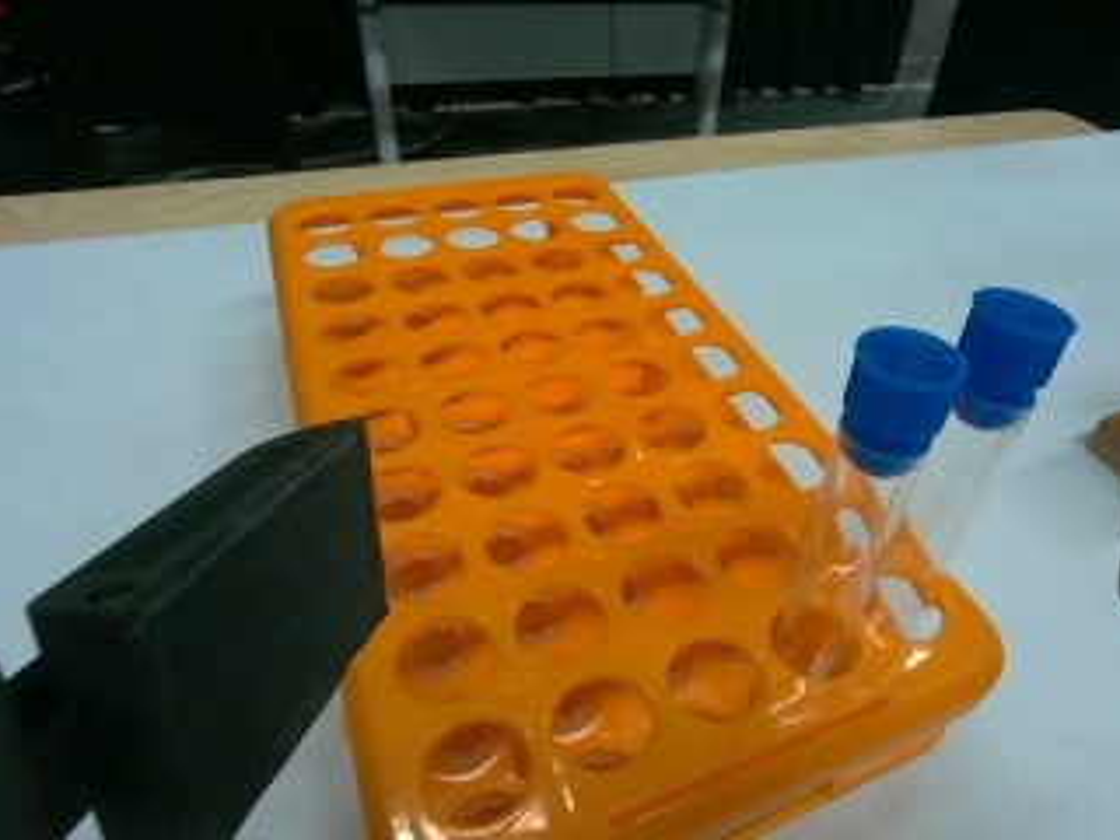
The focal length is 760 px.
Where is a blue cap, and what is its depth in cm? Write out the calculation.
Position in the image: (908, 372)
Edges: (861, 465), (921, 334)
Size in pixels = √((921 − 861)² + (465 − 334)²) = 144 px
Physical size ≈ 2.2 cm
Distance = focal length × physical size / size in pixels = 760 × 2.2 / 144 = 11.6 cm
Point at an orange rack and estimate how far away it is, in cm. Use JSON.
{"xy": [579, 705], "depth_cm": 14.2}
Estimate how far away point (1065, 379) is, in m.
0.319
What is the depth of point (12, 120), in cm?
111.7
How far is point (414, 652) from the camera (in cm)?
14.4
